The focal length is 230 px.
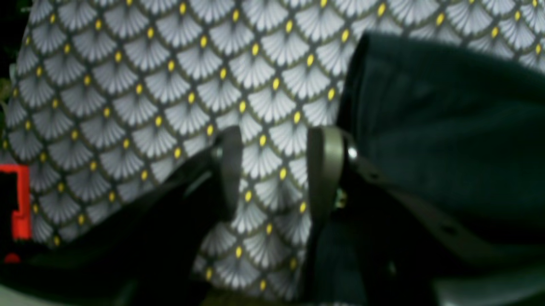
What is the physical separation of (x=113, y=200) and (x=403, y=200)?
0.609 ft

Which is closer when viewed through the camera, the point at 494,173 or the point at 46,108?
the point at 494,173

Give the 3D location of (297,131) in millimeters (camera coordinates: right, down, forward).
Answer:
(14, -16, 159)

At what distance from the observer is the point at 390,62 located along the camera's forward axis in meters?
0.142

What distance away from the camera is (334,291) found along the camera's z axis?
15.5 cm

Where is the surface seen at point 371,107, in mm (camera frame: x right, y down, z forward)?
(60, -30, 147)

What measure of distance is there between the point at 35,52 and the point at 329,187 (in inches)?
9.22

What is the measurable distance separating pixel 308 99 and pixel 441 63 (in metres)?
0.085

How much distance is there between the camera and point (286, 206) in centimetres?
16.1

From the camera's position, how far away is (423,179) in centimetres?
15.1

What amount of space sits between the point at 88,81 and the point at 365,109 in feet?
0.646

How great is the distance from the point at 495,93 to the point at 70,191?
0.990 ft

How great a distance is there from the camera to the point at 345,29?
0.156 meters

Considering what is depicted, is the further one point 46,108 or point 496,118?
point 46,108

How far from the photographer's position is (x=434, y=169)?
151mm

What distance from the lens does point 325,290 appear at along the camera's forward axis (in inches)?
6.12

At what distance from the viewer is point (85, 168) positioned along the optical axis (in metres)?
0.168

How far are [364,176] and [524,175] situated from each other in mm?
145

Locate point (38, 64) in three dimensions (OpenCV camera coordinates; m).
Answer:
(-0.178, -0.068, 0.169)

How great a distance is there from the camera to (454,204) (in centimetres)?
14.9
